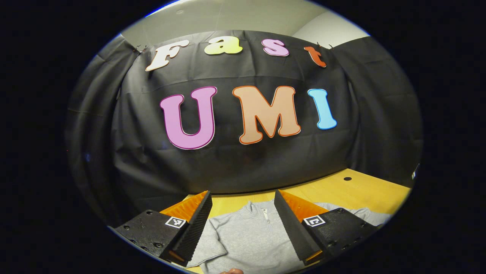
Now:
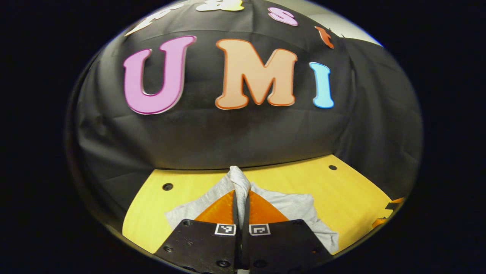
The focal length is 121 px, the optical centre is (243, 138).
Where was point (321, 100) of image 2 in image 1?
[324, 123]
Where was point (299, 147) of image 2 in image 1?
[312, 167]
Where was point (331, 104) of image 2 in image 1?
[334, 123]
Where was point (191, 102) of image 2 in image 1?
[221, 140]
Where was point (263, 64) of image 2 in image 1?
[269, 104]
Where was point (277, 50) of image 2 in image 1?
[278, 88]
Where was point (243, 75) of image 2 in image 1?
[256, 116]
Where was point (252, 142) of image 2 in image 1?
[271, 167]
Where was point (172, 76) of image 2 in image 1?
[203, 120]
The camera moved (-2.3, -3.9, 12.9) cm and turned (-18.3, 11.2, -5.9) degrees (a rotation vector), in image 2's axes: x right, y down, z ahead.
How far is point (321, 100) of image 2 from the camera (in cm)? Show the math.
In image 1: (324, 123)
Lens distortion: too large to triangulate
Estimated depth: about 48.3 cm
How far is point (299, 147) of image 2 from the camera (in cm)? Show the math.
In image 1: (312, 167)
Lens distortion: too large to triangulate
Estimated depth: about 56.3 cm
